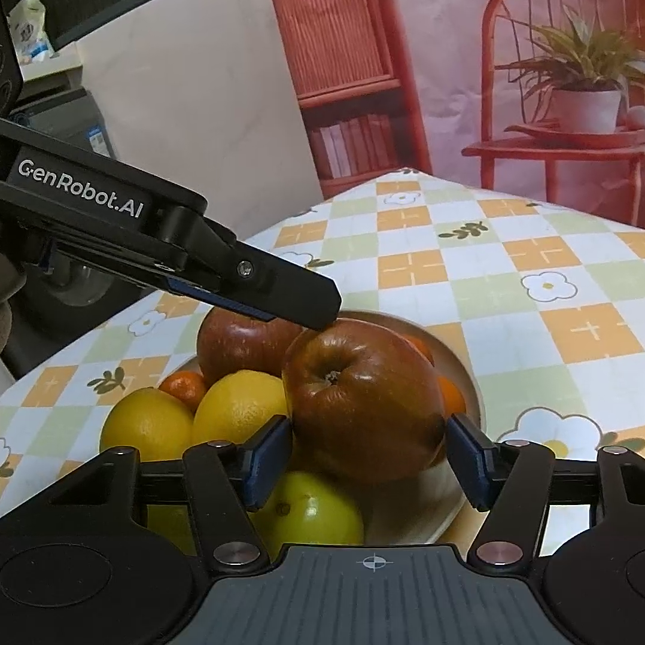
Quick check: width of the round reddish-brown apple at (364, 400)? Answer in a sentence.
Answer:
The round reddish-brown apple at (364, 400) has a width of 1.8 inches.
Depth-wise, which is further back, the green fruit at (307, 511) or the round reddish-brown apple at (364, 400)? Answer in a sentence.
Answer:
Of the pair the green fruit at (307, 511) and the round reddish-brown apple at (364, 400), the one farther out is the green fruit.
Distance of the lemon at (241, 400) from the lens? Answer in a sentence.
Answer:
The camera sees the lemon at (241, 400) at a depth of 7.3 inches.
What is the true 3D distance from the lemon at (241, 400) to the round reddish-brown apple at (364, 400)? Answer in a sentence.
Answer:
The round reddish-brown apple at (364, 400) lies at a distance from the lemon at (241, 400) of about 3.2 inches.
